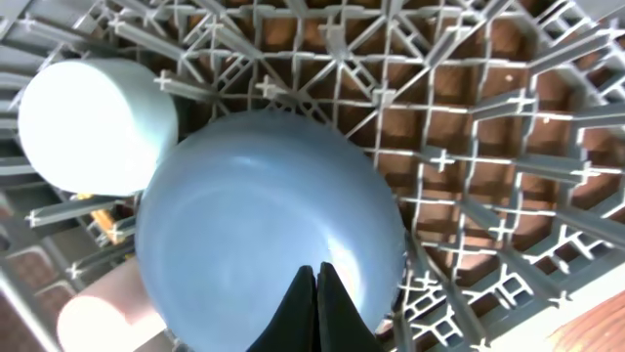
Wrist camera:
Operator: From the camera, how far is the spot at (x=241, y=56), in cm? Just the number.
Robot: 28.0
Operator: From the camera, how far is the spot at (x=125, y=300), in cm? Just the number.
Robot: 23.3
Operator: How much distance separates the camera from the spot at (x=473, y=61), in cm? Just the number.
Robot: 23.9
